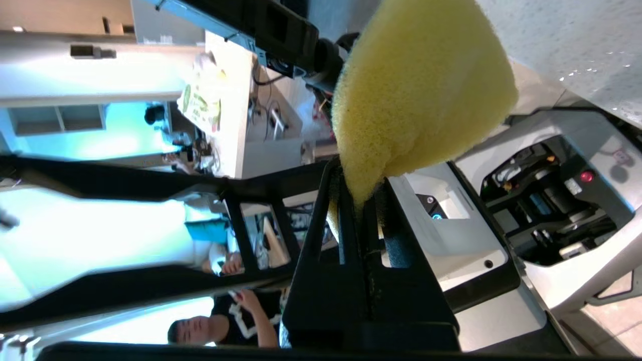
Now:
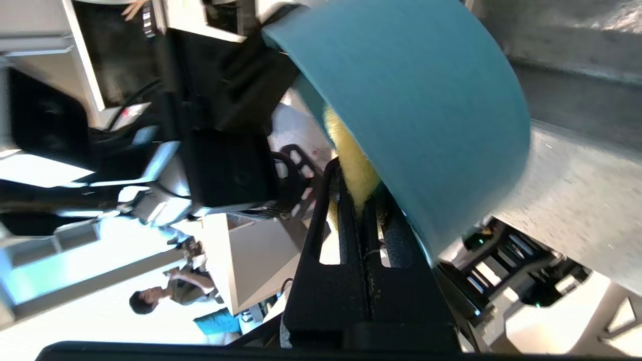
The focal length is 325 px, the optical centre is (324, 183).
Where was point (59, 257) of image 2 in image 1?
[62, 136]
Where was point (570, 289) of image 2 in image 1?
[573, 254]
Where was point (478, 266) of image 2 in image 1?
[495, 215]
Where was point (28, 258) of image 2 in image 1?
[31, 130]
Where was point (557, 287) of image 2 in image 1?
[561, 251]
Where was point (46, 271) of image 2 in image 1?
[48, 146]
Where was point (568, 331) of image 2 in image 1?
[558, 291]
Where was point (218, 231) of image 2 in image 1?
[236, 133]
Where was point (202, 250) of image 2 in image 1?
[212, 151]
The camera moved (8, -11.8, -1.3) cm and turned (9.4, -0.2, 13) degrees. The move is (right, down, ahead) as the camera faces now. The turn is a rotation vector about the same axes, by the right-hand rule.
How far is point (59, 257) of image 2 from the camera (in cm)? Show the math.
Match in image 1: (62, 136)
Lens distortion: small
With the camera's turn undone = (62, 136) rotated by (-9.4, 0.2, -13) degrees = (65, 249)
Shift in y = 249 − 257 = -8 px, too small to triangulate
Estimated depth ≈ 399.5 cm
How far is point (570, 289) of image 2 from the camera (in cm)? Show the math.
Match in image 1: (573, 254)
Lens distortion: small
With the camera's turn undone = (573, 254) rotated by (-9.4, 0.2, -13) degrees = (600, 250)
Shift in y = 250 − 289 = -39 px
Pixels from centre = 250 − 183 = 67 px
Depth = (focal length × move down − pixels from centre × move ahead) / shift = (325 × (-11.8) − 67 × (-1.3)) / (-39) = (-3835 − (-87.1)) / (-39) = -3747.9 / (-39) = 96.1 cm
